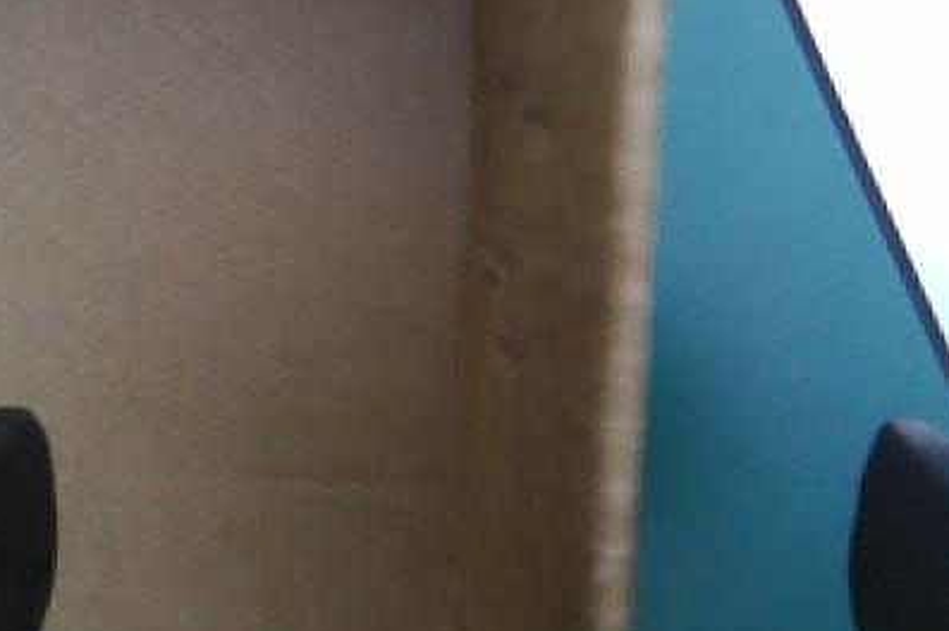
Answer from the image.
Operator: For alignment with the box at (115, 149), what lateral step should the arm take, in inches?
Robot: left: 2.1
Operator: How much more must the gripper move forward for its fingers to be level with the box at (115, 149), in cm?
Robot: 7.7
